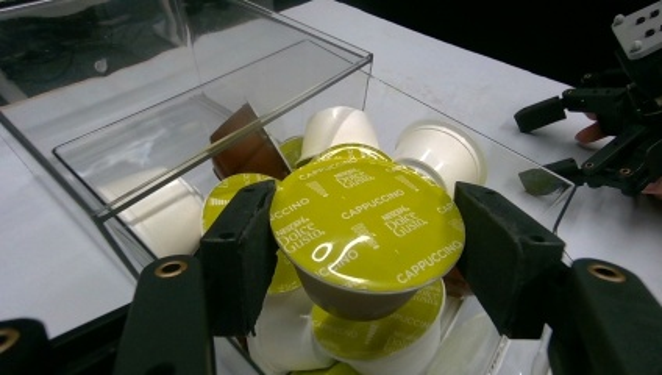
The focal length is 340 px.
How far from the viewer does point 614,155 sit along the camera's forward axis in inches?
10.29

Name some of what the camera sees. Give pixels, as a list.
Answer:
- clear plastic box [194, 127]
- coffee capsule [367, 235]
